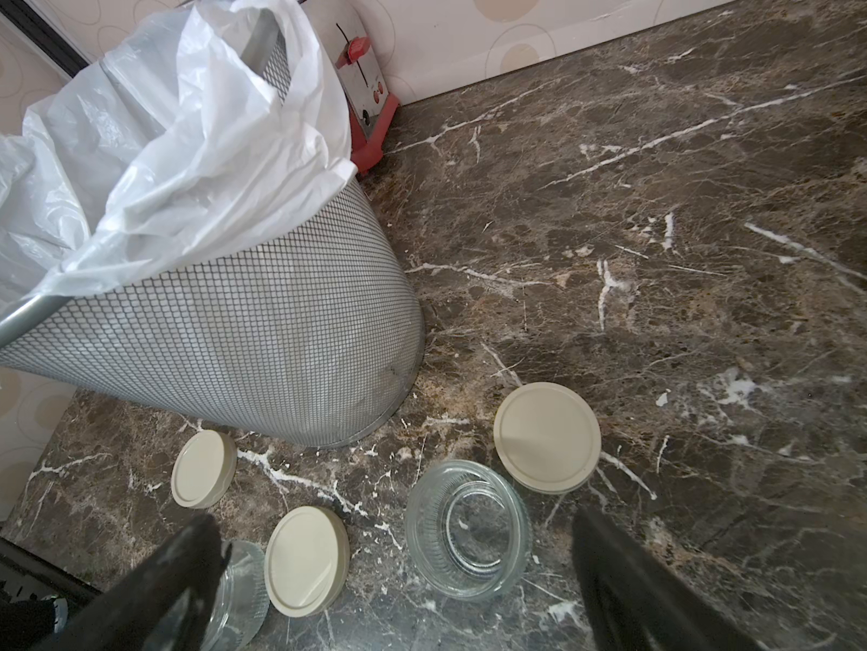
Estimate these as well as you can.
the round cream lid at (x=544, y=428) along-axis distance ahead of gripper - 16 cm
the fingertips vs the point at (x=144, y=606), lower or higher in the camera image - higher
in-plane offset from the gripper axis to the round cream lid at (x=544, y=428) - right by 12 cm and down by 11 cm
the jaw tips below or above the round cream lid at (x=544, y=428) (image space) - below
